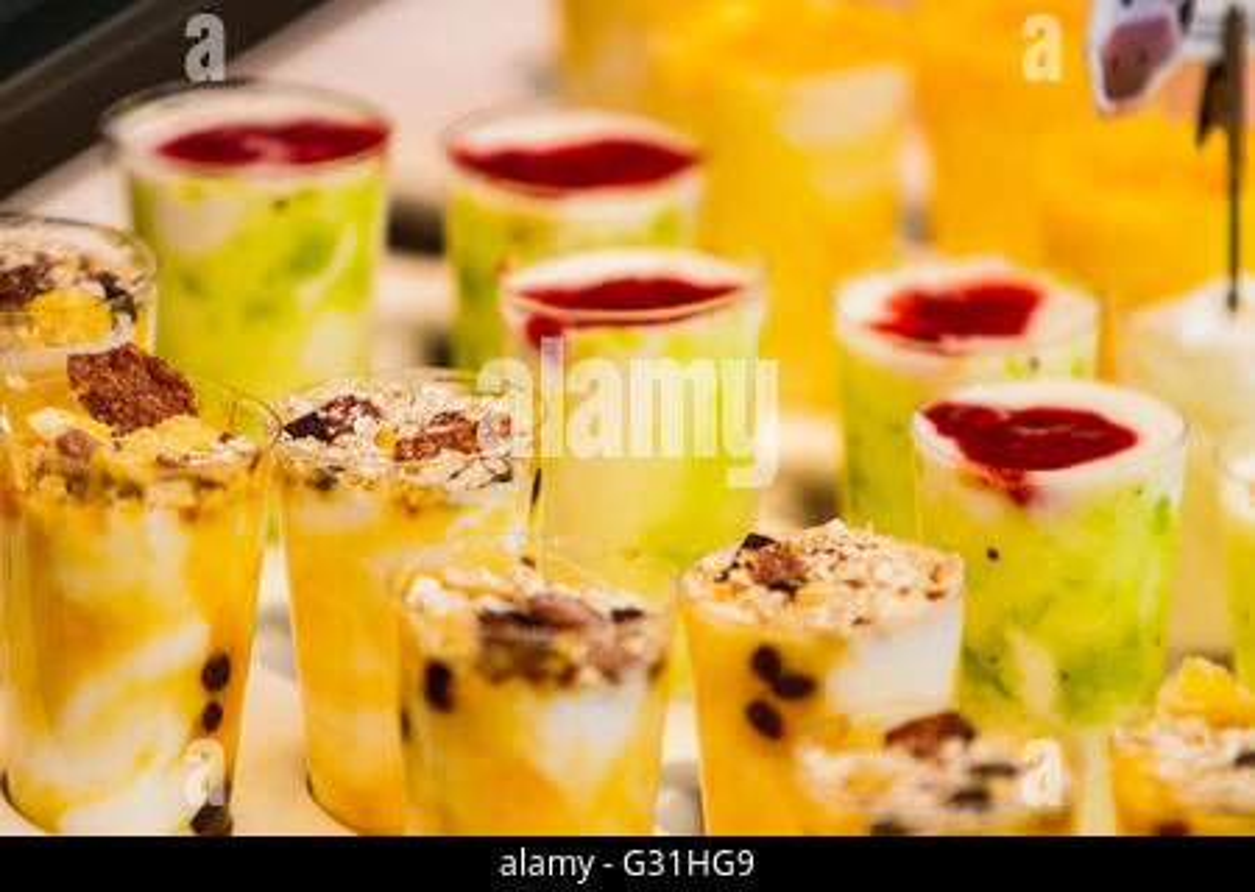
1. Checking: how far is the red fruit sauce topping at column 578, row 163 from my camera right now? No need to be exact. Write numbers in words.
one hundred eleven centimetres
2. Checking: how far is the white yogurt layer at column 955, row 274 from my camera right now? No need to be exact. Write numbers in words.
one hundred four centimetres
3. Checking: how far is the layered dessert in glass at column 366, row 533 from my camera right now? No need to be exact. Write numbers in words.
eighty-one centimetres
